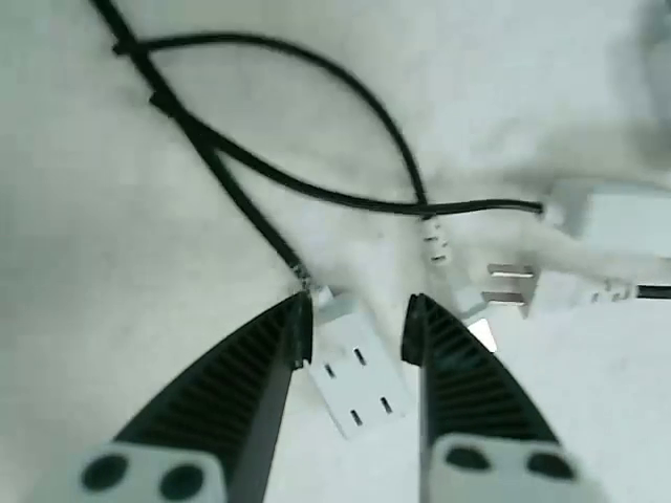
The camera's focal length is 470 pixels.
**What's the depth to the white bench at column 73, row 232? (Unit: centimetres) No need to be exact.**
The camera is 17 centimetres from the white bench at column 73, row 232.

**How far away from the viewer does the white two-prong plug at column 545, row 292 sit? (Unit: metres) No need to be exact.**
Around 0.18 metres.

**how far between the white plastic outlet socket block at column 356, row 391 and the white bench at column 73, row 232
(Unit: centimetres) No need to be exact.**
That's roughly 11 centimetres.

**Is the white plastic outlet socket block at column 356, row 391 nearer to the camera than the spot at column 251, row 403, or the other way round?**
The spot at column 251, row 403, I think.

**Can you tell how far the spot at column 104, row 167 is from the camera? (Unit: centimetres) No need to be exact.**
The spot at column 104, row 167 sits about 16 centimetres away.

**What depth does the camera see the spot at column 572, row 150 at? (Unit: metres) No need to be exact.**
Somewhere near 0.18 metres.

